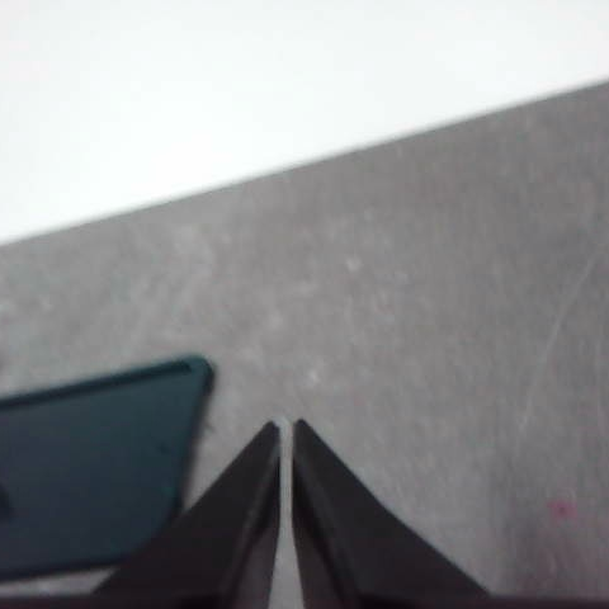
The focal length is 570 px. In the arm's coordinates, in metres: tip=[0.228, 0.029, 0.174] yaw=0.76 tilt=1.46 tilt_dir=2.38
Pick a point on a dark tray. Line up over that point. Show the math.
Dark tray: pixel (58, 471)
Spot straight below the gripper: below the image
Offset right in the image: about -0.203 m
Offset up in the image: about 0.183 m
Image right, in the arm's axes = (cos(yaw), sin(yaw)) = (cos(0.76), sin(0.76)) = (0.725, 0.689)
Image up, in the arm's axes = (-sin(yaw), cos(yaw)) = (-0.689, 0.725)
Move = offset right * image right + offset up * image up = -0.203 * (0.725, 0.689) + 0.183 * (-0.689, 0.725) = (-0.273, -0.007) m
Goal = tip + move = (0.228, 0.029) + (-0.273, -0.007) = (-0.045, 0.022) m
Distance to move = sqrt((-0.273)^2 + (-0.007)^2) = 0.273 m
Lined up already (within 0.02 m)? 0.273 >= 0.02, so no
